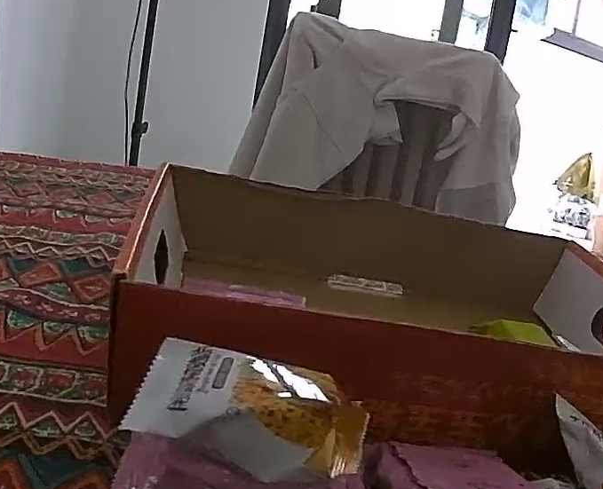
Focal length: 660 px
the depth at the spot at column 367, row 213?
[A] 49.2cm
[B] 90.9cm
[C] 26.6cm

[A] 49.2cm

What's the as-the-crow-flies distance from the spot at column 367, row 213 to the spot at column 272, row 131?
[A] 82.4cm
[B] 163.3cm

[A] 82.4cm

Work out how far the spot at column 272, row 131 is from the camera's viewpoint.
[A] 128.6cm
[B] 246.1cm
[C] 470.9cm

[A] 128.6cm

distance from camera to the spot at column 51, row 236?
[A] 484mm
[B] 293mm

[A] 484mm

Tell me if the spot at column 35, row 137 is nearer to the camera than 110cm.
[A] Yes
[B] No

[B] No

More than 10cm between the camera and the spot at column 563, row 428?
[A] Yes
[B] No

[A] Yes

